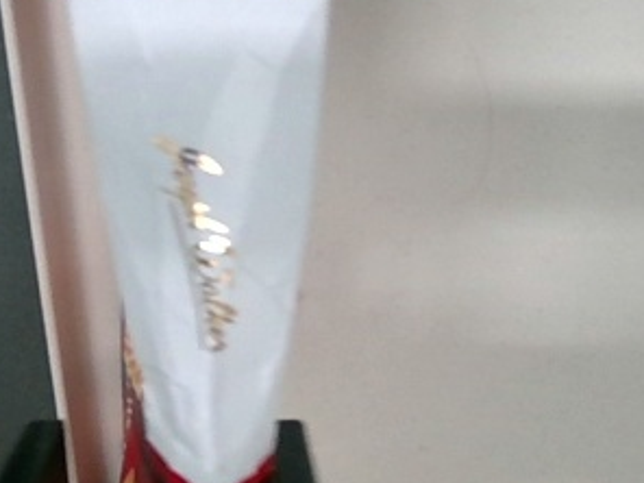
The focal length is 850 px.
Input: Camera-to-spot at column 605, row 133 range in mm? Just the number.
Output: 234
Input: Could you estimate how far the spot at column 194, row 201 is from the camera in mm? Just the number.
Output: 118
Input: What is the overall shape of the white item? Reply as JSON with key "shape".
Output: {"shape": "long, tapering strip"}
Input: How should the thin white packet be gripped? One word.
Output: Gently
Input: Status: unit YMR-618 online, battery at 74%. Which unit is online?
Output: The unit online is YMR-618.
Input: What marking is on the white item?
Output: Shiny gold script-style lettering
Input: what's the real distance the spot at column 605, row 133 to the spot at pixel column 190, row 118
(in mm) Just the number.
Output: 152
